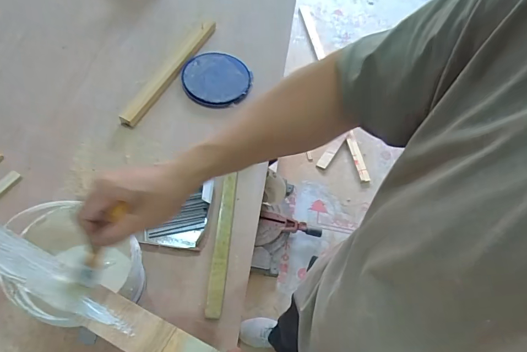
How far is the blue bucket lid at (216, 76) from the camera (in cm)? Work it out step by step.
Edges: (180, 80), (252, 80)
Actual span: about 16.2 cm
Apparent span = 252 - 180 = 72 px
Focal length: about 340 px
Depth = focal length * actual span / apparent span = 340 * 16.2 / 72 = 76.5 cm
